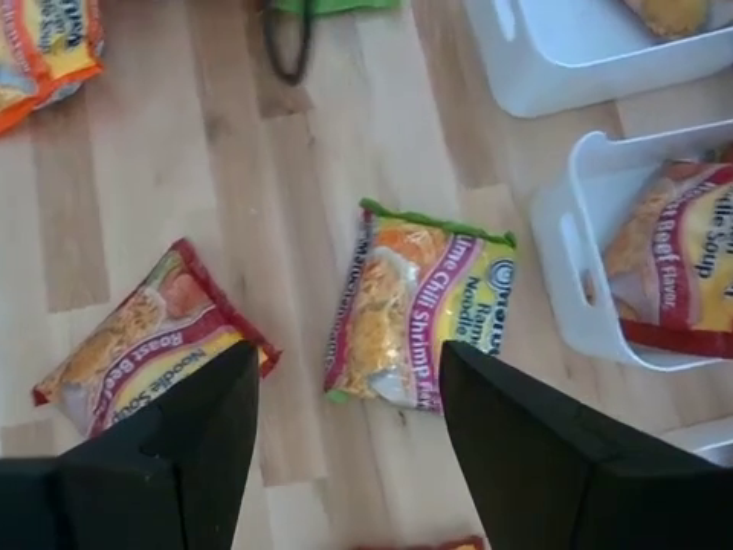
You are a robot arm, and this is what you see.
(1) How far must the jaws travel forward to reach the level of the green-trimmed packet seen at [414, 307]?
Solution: 7.7 in
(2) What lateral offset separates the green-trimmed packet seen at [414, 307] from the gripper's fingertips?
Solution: right by 2.3 in
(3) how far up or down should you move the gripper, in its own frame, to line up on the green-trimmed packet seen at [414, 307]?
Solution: down by 2.9 in
